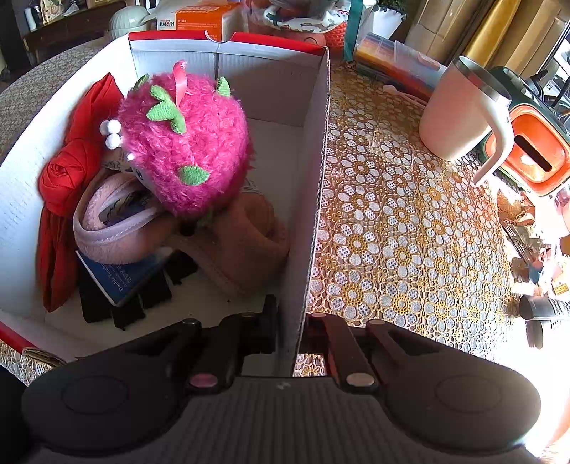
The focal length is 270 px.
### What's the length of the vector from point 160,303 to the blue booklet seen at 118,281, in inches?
Close to 1.5 inches.

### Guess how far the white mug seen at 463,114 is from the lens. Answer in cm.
Depth: 23.2 centimetres.

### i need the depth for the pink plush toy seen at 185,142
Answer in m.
The pink plush toy seen at 185,142 sits about 0.113 metres away.

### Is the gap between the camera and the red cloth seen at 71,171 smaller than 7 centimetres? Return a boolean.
false

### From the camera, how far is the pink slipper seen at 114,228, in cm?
Close to 12.7 centimetres.

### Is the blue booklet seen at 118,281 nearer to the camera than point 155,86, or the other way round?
Should be point 155,86.

